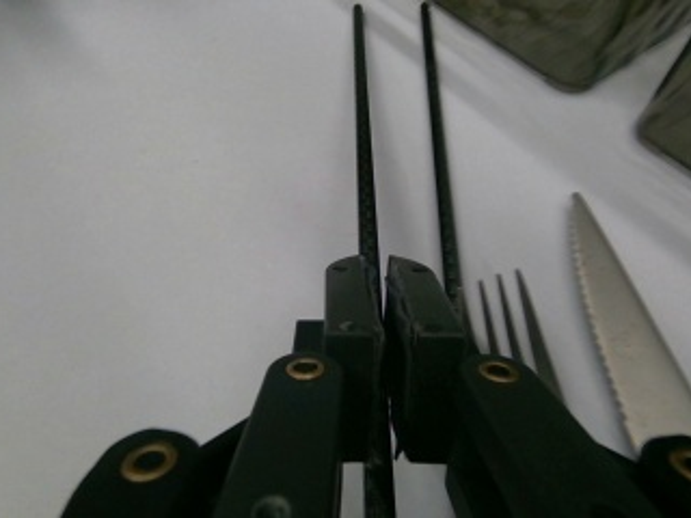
Not the pixel distance, the real one: how far is the point at (558, 365) from the point at (527, 398)? Measure in metres.
0.073

Not the pixel distance, the real one: how far is the point at (625, 374) from the point at (96, 275)? Measure in metres.
0.159

Not the pixel distance, the real one: how far is the point at (435, 445) from the point at (279, 380)? Measure in metres.
0.028

When you look at this picture and think about how far things are from the camera, which would you say is nearer, the point at (625, 374) or the point at (527, 398)?
point at (527, 398)

Can you tell me which is farther away, the point at (448, 326) or the point at (558, 365)?
point at (558, 365)

Which is the more faraway one, the point at (96, 275) or the point at (435, 445)?
point at (96, 275)

